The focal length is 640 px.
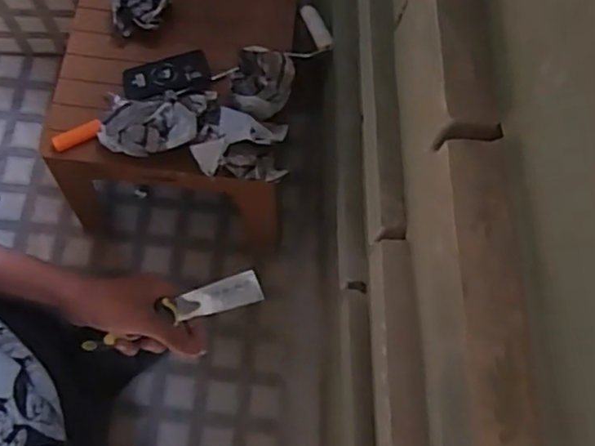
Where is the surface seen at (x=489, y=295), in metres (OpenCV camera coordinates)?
(0.134, 0.050, 0.473)

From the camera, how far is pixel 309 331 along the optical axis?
159.7 cm

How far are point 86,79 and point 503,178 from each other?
0.972 m

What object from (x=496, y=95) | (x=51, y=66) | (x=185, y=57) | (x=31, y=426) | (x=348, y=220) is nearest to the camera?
(x=31, y=426)

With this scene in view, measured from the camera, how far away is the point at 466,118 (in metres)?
0.535

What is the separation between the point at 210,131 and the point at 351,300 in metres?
0.388

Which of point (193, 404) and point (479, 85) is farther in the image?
point (193, 404)

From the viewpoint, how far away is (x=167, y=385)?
155.0 centimetres

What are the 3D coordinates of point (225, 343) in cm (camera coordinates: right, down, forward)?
(-17.7, 29.0, 158.2)

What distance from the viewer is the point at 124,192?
1.606 meters

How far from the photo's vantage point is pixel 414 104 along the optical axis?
0.830 m

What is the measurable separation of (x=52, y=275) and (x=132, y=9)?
801 mm

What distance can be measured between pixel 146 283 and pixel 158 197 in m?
1.037

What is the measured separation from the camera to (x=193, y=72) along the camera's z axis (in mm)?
1241

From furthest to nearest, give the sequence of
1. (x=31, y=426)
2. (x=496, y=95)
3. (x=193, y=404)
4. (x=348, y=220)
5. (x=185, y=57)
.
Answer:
(x=193, y=404)
(x=185, y=57)
(x=348, y=220)
(x=496, y=95)
(x=31, y=426)

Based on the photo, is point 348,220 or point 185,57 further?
point 185,57

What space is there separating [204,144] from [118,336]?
1.735ft

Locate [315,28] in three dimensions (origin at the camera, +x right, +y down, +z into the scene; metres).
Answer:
(0.036, -0.402, 1.305)

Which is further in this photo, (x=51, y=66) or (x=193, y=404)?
(x=51, y=66)

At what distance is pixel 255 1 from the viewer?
51.92 inches

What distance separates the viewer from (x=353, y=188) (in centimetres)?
115.4

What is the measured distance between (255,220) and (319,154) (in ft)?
0.774

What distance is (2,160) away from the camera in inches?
63.66
